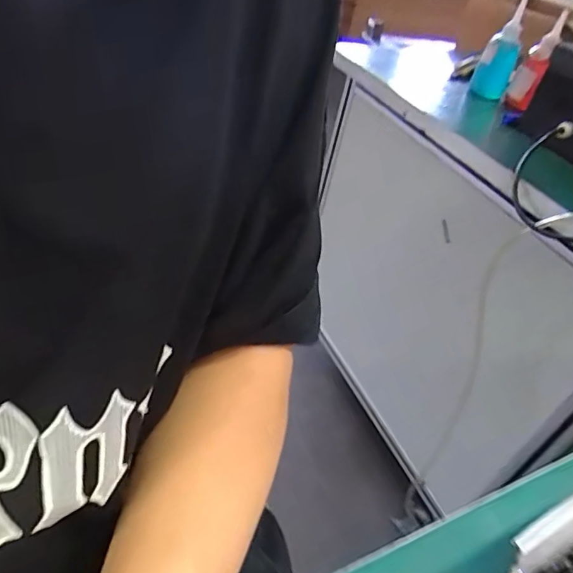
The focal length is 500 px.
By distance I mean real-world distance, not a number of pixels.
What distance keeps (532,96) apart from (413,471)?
748 millimetres

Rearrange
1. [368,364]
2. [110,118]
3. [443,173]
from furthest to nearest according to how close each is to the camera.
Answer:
[368,364]
[443,173]
[110,118]

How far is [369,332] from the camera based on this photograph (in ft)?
3.637

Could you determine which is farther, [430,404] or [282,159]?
[430,404]

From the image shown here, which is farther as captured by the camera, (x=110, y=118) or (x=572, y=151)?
(x=572, y=151)

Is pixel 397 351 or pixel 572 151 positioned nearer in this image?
pixel 572 151

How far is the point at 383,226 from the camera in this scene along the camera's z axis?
3.271ft

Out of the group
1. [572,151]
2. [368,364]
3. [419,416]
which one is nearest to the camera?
[572,151]

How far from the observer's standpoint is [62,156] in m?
0.171

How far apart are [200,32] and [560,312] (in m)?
0.693

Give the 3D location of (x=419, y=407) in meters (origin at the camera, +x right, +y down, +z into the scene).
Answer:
(0.273, 0.248, 1.020)

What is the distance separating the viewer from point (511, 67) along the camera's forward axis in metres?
0.903

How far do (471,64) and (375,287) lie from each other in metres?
0.482

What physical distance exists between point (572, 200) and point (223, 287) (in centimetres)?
53.9

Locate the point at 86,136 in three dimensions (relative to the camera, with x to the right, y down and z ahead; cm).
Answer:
(-7.0, -5.2, 17.3)

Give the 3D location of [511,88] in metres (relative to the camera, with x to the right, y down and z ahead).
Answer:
(0.407, -0.358, 0.894)

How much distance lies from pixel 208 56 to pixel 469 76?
93.2 centimetres

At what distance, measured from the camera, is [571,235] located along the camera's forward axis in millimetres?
629

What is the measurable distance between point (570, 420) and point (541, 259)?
0.272 m

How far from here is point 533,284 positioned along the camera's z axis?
2.422 feet

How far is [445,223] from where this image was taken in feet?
2.768

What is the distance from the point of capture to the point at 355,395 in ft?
3.834

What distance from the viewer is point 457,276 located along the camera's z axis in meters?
0.861
